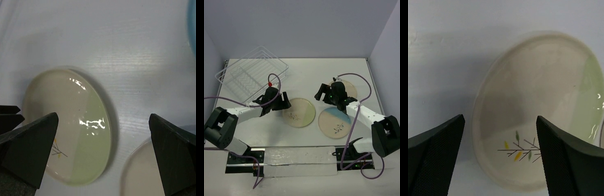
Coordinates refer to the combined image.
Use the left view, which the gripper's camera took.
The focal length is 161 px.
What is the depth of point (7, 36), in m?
0.346
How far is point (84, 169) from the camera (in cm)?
27.4
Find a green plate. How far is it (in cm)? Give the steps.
Position in the image: (72, 130)
Opposite edges: (45, 71), (94, 180)
Apparent span = √((94 − 45)² + (180 − 71)²) = 120 px
Physical span ≈ 20.8 cm
Depth = focal length × physical span / apparent span = 161 × 20.8 / 120 = 27.9 cm
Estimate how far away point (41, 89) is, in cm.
30.7
